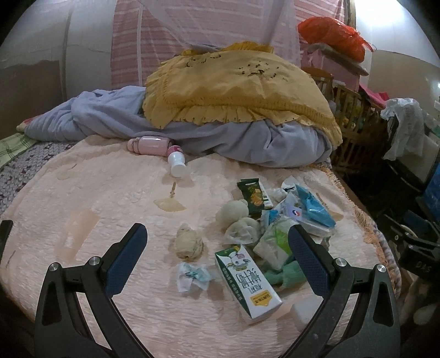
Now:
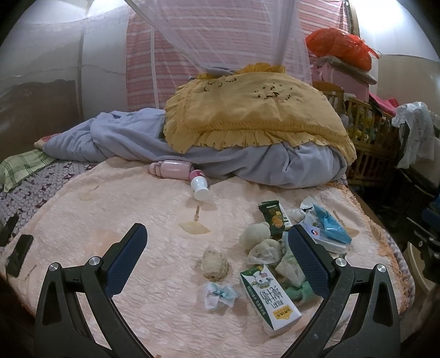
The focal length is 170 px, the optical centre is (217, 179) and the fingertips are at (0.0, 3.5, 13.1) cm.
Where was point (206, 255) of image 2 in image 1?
[179, 233]
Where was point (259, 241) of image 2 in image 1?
[236, 219]
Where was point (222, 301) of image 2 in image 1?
[196, 284]
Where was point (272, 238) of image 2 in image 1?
[250, 217]
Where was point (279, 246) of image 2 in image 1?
[258, 226]
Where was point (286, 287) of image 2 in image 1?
[265, 270]
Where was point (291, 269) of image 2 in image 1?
[271, 251]
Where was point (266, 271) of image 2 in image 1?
[244, 252]
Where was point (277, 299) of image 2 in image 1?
[255, 283]
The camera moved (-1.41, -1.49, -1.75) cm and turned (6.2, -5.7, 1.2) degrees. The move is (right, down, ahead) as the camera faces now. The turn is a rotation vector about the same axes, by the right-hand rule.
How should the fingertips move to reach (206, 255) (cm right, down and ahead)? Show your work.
Same point in image 1: (179, 233)
Lens distortion: small
Without the rotation = (179, 233) rotated by (-6.2, 5.7, -1.2) degrees = (197, 254)
Parallax in x = 197 - 206 = -9 px, too small to triangulate
Estimated depth ≈ 28.2 cm
Right of the camera ≈ -2.1 cm
Down from the camera ≈ 13.5 cm
Offset = (right, down, depth) - fingertips = (-2.1, 13.5, 28.2) - (0.0, 3.5, 13.1) = (-2.1, 10.0, 15.1) cm
Between the fingers? no
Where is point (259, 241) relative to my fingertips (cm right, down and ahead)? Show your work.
Same point in image 1: (236, 219)
Lens distortion: small
Without the rotation = (236, 219) rotated by (-6.2, 5.7, -1.2) degrees = (255, 239)
Parallax in x = 255 - 259 = -4 px, too small to triangulate
Estimated depth ≈ 30.0 cm
Right of the camera ≈ 8.0 cm
Down from the camera ≈ 11.7 cm
Offset = (right, down, depth) - fingertips = (8.0, 11.7, 30.0) - (0.0, 3.5, 13.1) = (8.0, 8.2, 16.9) cm
Between the fingers? no
